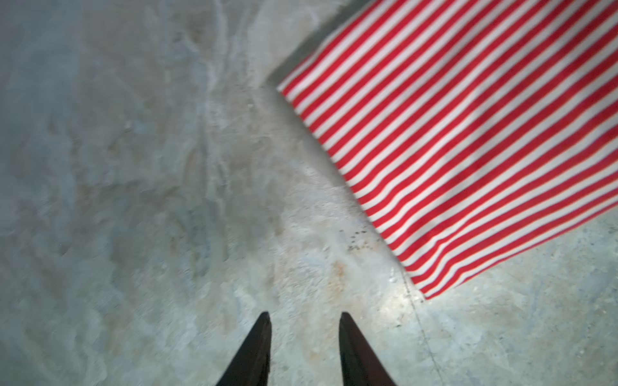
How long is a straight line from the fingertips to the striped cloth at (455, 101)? 0.151 m
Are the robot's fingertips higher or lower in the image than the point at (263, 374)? higher
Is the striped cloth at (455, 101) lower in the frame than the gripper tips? no
